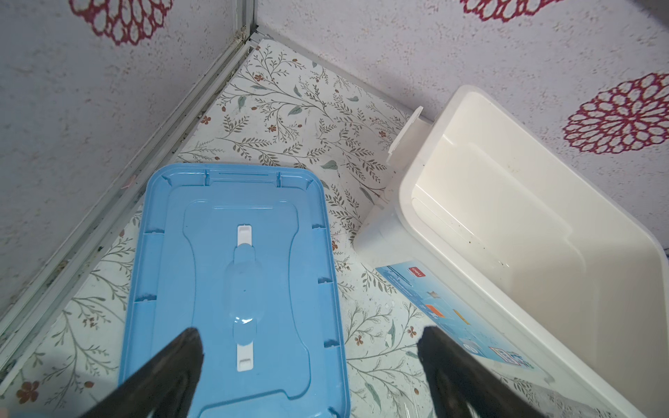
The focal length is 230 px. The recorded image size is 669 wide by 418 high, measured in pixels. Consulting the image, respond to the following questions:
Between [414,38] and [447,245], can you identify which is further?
[414,38]

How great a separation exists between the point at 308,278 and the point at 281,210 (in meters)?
0.101

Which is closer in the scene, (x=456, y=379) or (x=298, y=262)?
(x=456, y=379)

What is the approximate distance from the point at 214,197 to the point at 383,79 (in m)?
0.433

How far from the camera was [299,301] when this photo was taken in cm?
31.5

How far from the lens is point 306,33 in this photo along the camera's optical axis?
1.635 feet

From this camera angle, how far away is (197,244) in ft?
1.005

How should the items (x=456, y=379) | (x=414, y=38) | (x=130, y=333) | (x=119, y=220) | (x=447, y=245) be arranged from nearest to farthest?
(x=456, y=379)
(x=447, y=245)
(x=130, y=333)
(x=119, y=220)
(x=414, y=38)

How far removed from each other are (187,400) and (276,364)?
231 mm

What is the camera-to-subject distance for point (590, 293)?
1.052 ft

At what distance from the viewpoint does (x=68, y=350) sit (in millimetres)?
244

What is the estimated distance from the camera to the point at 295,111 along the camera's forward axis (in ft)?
1.425

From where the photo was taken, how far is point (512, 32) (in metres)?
0.390

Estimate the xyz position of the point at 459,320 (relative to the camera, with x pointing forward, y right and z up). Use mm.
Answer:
(288, 179, -130)

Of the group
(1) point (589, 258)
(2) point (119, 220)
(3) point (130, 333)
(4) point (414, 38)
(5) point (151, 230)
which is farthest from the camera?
(4) point (414, 38)

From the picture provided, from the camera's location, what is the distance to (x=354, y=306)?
0.339 meters

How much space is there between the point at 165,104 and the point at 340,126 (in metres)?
0.305

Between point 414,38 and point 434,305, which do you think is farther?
point 414,38

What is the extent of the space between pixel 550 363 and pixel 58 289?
52.2cm

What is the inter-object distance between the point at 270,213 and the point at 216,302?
130 mm

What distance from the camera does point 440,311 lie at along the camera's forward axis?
30.8 centimetres

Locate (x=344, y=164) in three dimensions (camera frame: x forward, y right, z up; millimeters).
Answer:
(422, 54, 72)

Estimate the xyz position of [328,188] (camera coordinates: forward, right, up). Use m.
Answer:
(0.397, 0.022, 0.030)
